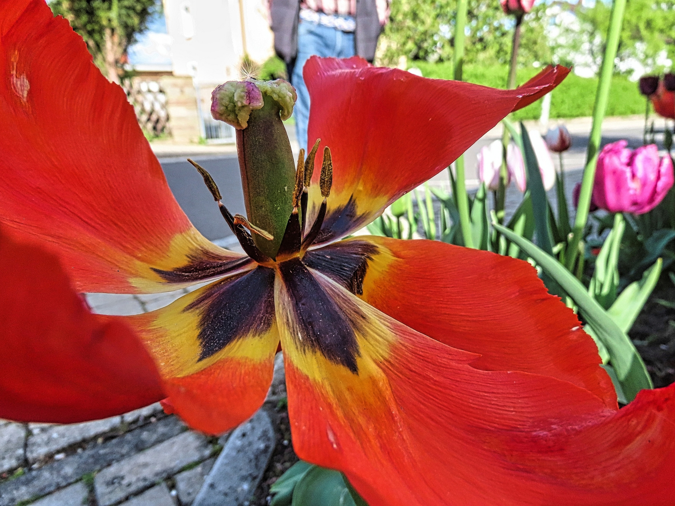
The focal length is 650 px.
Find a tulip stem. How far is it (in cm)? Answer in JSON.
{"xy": [507, 135], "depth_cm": 48.4}
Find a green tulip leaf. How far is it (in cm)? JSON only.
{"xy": [594, 317], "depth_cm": 34.4}
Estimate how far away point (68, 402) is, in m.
0.19
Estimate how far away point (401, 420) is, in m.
0.21
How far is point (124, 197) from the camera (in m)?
0.24
